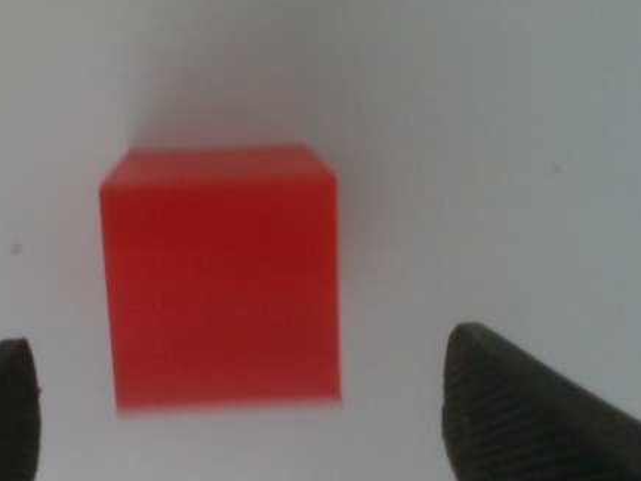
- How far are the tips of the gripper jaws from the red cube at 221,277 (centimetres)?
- 2.8 centimetres
